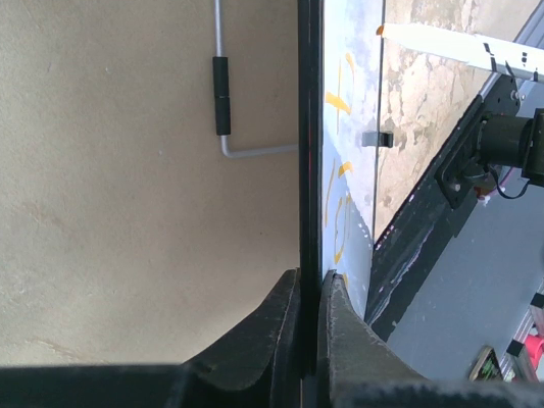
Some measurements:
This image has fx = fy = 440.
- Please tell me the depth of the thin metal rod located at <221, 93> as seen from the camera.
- roughly 0.314 m
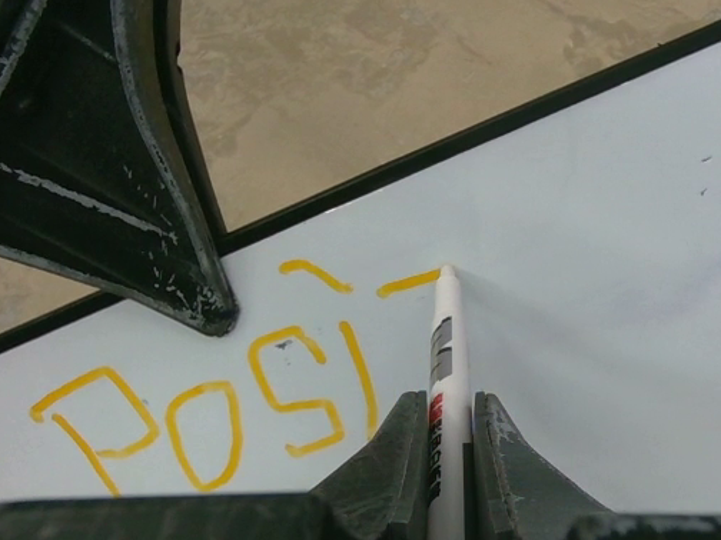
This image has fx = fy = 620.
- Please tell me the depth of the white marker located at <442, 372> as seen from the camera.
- roughly 0.147 m
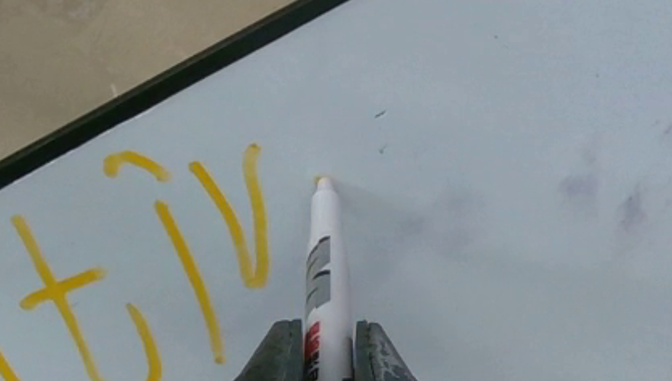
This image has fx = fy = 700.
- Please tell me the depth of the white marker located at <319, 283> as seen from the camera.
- roughly 0.147 m
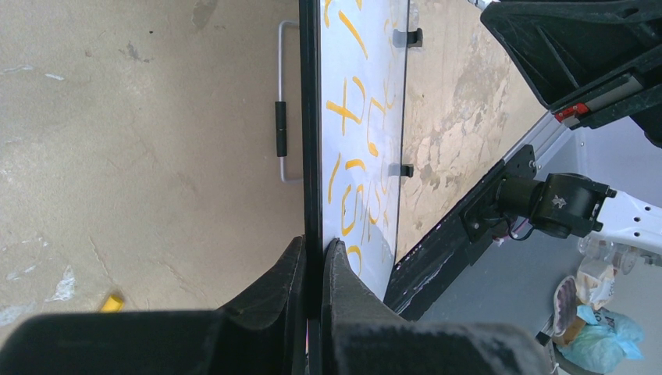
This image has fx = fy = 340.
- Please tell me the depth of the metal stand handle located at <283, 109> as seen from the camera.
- roughly 0.328 m
